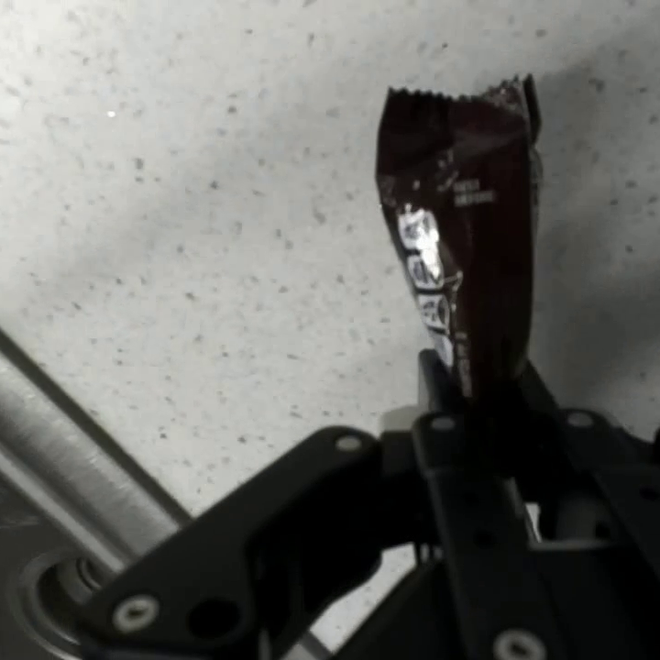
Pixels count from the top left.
How wide is the brown wrapped bar located at 479,220, for grasping purposes?
2.8 centimeters
How long is the brown wrapped bar located at 479,220, as best you can tell?
5.5 centimeters
how far away is the brown wrapped bar located at 479,220 from the camera in this shot
12.6 centimeters
